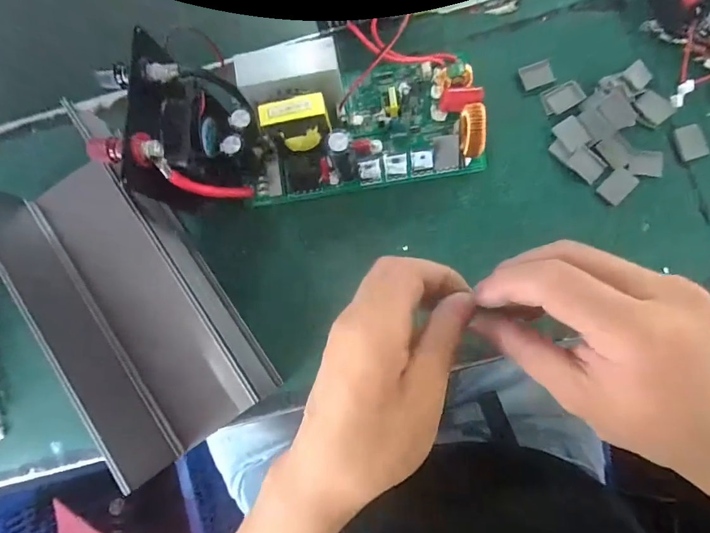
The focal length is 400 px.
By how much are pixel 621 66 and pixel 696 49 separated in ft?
0.175

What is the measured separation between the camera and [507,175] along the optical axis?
0.307 m

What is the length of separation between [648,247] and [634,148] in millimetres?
74

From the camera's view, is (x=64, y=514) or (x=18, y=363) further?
(x=64, y=514)

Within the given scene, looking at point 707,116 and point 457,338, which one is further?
point 707,116

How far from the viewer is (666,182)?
0.980 feet

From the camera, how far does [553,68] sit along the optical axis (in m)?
0.313

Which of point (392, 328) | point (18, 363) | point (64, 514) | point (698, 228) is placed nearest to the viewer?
point (392, 328)

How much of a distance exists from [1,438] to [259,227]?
25.6 cm

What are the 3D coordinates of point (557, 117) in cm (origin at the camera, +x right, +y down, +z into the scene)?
(15.3, -11.3, 30.6)

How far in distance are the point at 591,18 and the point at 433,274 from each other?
0.858ft

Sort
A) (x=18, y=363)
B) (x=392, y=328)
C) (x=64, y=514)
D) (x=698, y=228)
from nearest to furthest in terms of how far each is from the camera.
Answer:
(x=392, y=328) → (x=698, y=228) → (x=18, y=363) → (x=64, y=514)

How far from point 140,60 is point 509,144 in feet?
0.839

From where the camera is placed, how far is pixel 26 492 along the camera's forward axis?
0.791 m

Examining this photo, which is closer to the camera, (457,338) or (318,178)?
(457,338)

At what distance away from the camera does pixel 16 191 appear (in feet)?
1.048

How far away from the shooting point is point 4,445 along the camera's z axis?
0.314 metres

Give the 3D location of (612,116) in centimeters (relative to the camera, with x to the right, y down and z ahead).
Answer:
(18.9, -11.0, 29.8)

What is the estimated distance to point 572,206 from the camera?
0.302m

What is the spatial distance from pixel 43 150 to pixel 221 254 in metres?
0.194

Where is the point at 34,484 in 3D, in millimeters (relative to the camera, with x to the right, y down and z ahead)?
(-630, 429, 795)

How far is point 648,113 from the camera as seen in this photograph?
299 mm

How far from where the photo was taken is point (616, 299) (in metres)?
0.160
